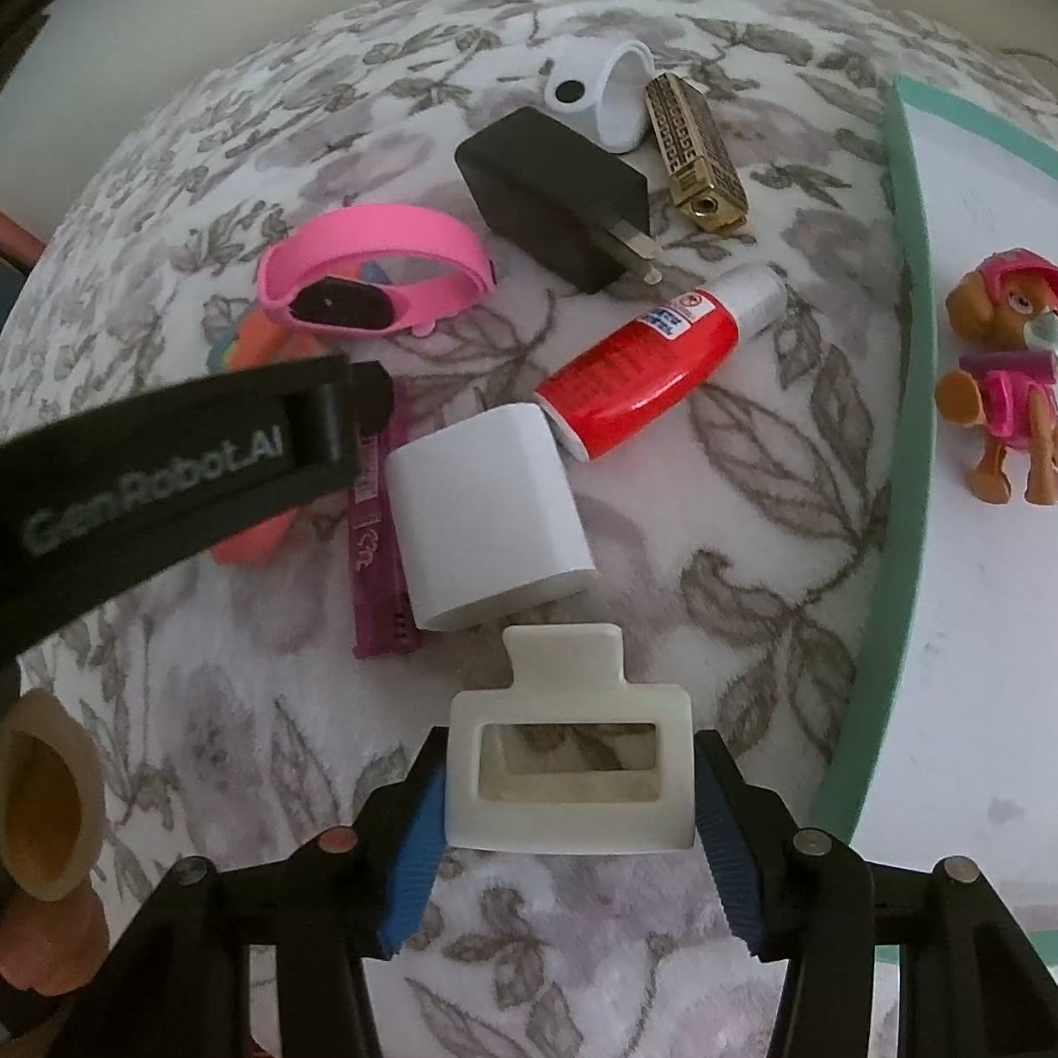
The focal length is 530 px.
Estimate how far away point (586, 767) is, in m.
0.128
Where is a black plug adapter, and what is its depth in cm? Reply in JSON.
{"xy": [552, 189], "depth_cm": 10.4}
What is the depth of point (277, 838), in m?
0.141
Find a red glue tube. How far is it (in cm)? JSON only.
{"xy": [646, 374], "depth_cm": 11.4}
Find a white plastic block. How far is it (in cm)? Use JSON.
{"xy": [492, 511], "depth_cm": 11.1}
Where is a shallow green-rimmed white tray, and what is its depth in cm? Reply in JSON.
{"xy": [1018, 639], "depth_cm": 10.6}
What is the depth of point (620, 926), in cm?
12.2
